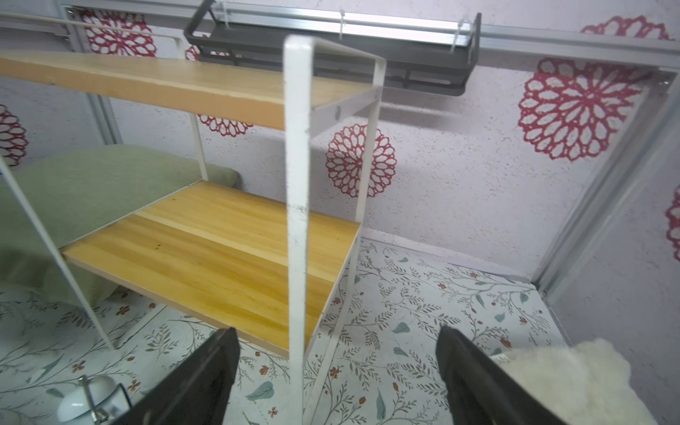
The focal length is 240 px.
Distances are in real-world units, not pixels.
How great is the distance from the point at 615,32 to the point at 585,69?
5.0cm

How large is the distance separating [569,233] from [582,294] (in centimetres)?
11.0

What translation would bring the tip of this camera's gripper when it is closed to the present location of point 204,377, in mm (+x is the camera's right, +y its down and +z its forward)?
(-43, 0, -19)

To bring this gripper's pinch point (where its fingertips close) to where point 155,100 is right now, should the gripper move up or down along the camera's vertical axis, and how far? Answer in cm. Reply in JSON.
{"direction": "up", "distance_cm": 10.5}

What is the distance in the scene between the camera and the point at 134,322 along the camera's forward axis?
0.364 m

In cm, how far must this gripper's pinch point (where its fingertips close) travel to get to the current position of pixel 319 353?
29.9

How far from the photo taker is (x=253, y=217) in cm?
33.6

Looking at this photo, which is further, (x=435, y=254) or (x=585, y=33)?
(x=435, y=254)

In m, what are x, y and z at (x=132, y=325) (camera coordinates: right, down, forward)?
(-0.311, 0.166, 0.361)

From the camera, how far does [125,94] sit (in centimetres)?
13.5

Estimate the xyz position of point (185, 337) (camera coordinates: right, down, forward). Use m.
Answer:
(-0.226, 0.180, 0.353)

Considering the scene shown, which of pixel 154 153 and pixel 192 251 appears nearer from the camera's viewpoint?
pixel 192 251

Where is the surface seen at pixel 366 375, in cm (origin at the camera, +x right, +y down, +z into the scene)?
(4.1, 21.9, 33.3)

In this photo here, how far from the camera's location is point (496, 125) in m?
0.461

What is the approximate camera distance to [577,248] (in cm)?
47.7

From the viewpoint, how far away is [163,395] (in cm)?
6.3

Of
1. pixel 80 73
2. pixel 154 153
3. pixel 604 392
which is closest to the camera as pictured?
pixel 80 73

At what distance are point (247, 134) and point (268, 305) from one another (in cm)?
49.7

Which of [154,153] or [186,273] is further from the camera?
[154,153]

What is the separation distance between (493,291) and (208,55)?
2.303ft

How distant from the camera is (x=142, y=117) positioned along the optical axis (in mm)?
665

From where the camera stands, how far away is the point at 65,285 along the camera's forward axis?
321mm

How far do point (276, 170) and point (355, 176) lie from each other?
0.698 feet

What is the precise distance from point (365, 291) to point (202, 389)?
15.97 inches

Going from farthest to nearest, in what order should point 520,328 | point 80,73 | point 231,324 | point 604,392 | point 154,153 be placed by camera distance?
point 154,153, point 520,328, point 604,392, point 231,324, point 80,73

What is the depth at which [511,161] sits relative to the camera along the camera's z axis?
48.1 cm

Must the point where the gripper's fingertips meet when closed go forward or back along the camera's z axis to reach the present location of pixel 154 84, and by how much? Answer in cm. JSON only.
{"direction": "forward", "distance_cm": 3.2}
